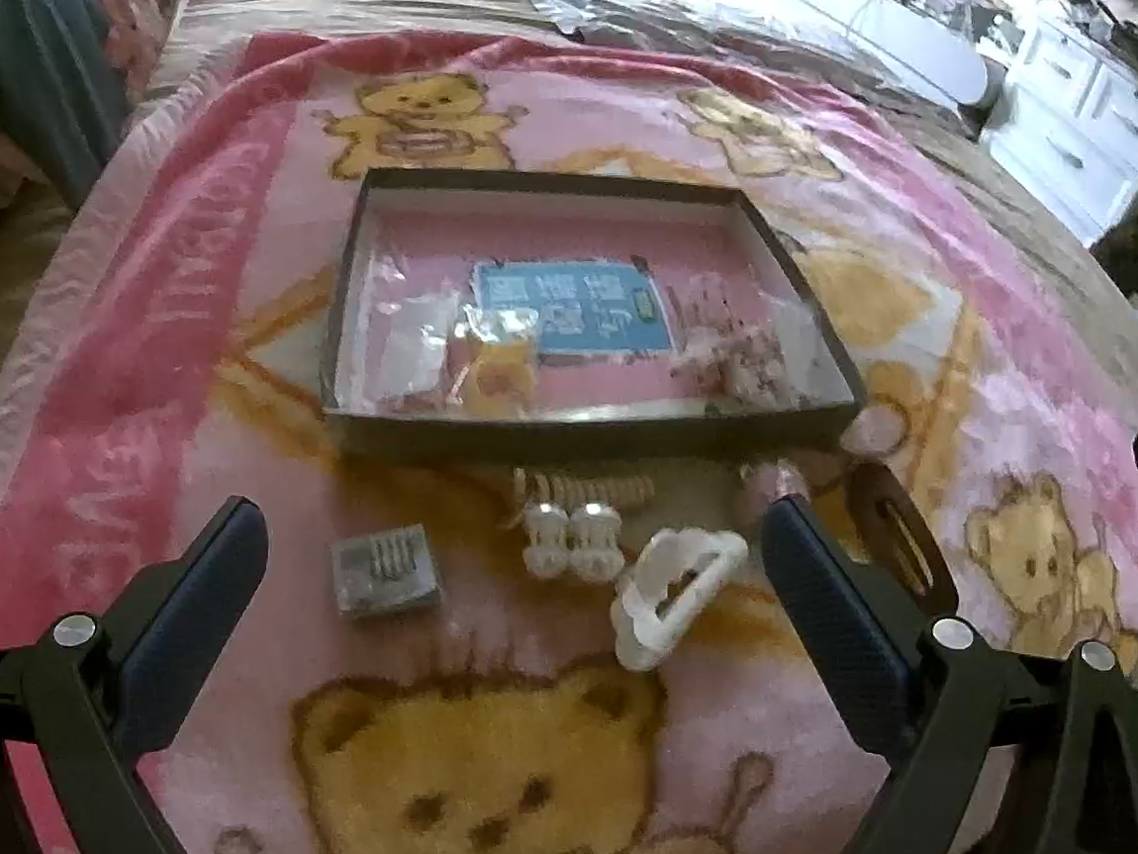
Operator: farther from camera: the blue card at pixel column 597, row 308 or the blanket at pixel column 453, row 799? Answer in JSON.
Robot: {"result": "blue card"}
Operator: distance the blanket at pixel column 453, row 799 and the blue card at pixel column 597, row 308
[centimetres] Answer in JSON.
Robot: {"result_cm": 29.4}
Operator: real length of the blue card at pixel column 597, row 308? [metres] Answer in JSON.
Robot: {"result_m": 0.118}
